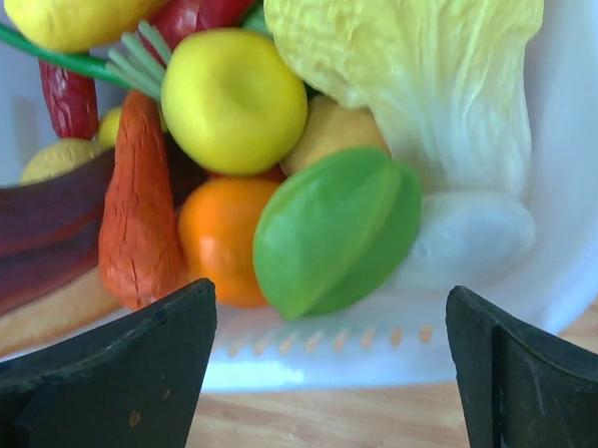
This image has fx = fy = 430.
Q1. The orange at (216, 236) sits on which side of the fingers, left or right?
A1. My answer: left.

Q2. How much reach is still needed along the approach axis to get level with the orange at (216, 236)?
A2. Still 2.5 inches.

